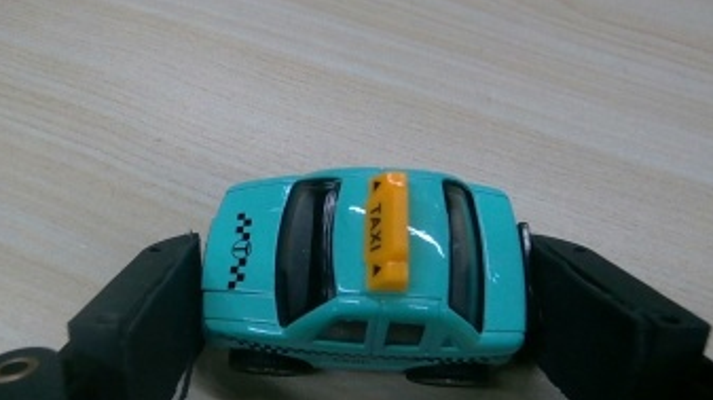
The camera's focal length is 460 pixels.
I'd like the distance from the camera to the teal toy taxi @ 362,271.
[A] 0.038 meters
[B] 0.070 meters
[B] 0.070 meters
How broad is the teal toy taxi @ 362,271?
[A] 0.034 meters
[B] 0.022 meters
[A] 0.034 meters
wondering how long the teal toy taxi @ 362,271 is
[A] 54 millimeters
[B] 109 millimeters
[A] 54 millimeters
